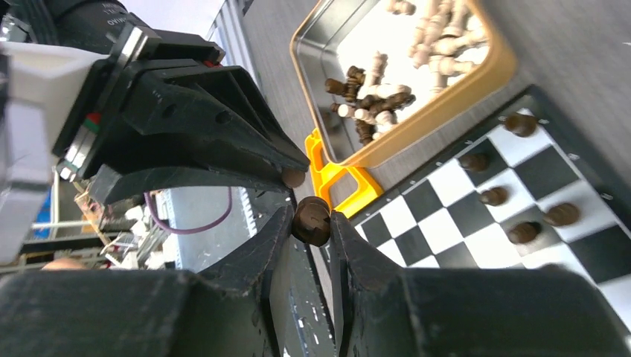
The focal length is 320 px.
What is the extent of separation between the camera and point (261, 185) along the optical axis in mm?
211

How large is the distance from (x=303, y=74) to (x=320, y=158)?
107 millimetres

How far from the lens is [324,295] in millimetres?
421

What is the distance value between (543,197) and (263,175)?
0.661ft

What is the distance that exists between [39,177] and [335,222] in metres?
0.09

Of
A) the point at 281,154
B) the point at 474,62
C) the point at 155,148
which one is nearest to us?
the point at 155,148

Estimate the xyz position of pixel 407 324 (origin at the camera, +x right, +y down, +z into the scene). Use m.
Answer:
(0.011, 0.018, 0.040)

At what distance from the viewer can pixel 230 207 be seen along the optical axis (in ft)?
1.97

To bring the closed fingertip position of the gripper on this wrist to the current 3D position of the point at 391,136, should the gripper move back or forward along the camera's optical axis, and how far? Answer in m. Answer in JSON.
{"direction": "forward", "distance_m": 0.144}

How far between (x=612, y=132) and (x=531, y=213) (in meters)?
0.07

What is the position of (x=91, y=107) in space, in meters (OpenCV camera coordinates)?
(-0.092, -0.029, 0.130)

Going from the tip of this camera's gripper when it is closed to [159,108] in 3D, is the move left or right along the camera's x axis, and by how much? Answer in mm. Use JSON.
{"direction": "left", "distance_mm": 59}

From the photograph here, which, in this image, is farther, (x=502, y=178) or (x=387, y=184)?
(x=387, y=184)

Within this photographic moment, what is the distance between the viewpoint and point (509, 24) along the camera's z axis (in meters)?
0.27

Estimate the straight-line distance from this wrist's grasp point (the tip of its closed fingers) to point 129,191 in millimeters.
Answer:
86

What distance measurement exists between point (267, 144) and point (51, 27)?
4.39 inches

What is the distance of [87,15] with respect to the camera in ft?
0.48

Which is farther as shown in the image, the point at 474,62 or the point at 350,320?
the point at 474,62

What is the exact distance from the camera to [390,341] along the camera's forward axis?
4.9 centimetres

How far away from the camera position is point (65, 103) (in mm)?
120

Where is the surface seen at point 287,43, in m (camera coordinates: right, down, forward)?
(-0.046, -0.209, 0.494)

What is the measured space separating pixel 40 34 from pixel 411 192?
28.5 centimetres

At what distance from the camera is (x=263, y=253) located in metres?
0.09

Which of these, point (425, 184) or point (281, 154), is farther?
point (425, 184)

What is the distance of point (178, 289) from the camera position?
4.0cm

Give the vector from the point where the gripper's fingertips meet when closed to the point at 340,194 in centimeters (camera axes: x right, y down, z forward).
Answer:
(3.2, 0.2, 25.3)

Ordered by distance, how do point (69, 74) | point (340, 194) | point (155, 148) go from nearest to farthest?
point (69, 74) < point (155, 148) < point (340, 194)
